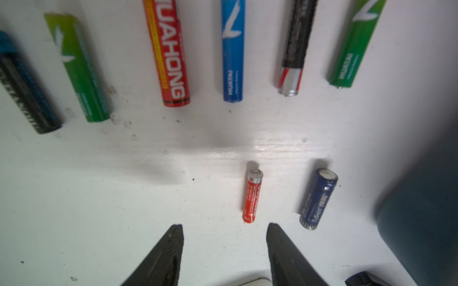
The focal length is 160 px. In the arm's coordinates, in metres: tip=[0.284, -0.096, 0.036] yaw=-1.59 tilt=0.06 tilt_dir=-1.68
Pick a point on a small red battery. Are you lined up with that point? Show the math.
Small red battery: pixel (252, 195)
Going straight down, the gripper lands at: (225, 194)
Error right in the image ≈ 0.019 m
Error up in the image ≈ 0.006 m
Image right, in the arm's axes = (cos(yaw), sin(yaw)) = (cos(-1.59), sin(-1.59)) = (-0.019, -1.000)
Image up, in the arm's axes = (-sin(yaw), cos(yaw)) = (1.000, -0.019)
Move = error right × image right + error up × image up = 0.019 × (-0.019, -1.000) + 0.006 × (1.000, -0.019) = (0.006, -0.019) m
Target = tip + move = (0.284, -0.096) + (0.006, -0.019) = (0.290, -0.115) m
Distance to move = √(0.006² + (-0.019)²) = 0.01992 m
Lined up (within 0.02 m)? 0.01992 < 0.02, so yes
